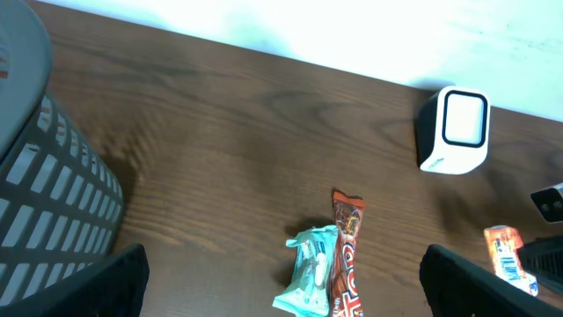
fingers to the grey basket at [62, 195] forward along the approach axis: 4.7in
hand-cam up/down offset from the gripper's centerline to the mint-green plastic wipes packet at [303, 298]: down 9.2in
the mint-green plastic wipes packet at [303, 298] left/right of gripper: right
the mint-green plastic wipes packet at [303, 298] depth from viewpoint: 13.7in
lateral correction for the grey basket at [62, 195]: left
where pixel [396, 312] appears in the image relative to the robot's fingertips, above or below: below
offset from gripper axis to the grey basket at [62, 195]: left 7.0in, down 2.1in
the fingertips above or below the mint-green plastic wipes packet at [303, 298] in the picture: above
